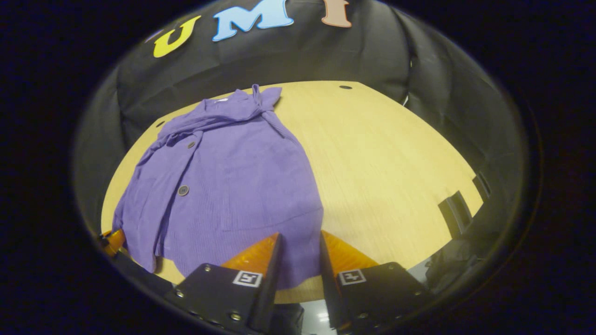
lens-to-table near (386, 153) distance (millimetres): 220
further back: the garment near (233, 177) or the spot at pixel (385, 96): spot at pixel (385, 96)
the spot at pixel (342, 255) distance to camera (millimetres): 91
